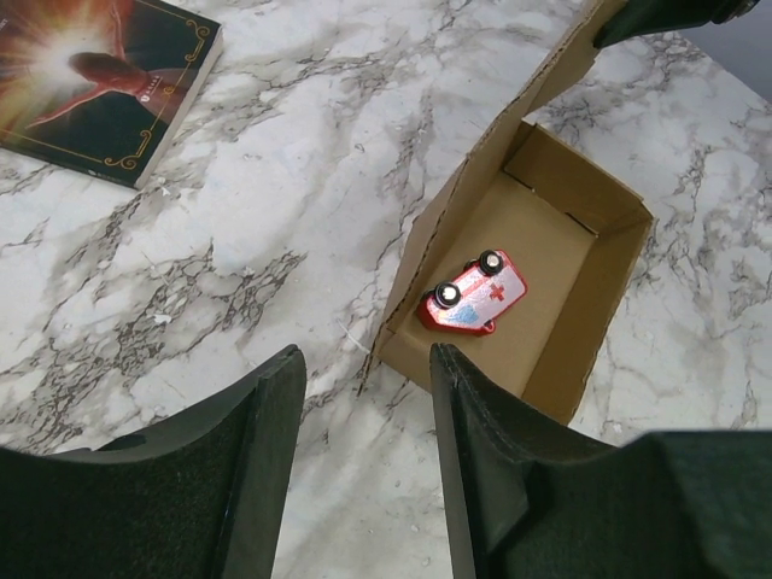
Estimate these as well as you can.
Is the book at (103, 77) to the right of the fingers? no
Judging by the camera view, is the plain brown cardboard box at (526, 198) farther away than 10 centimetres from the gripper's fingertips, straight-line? yes
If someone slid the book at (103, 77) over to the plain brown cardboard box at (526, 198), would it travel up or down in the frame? down
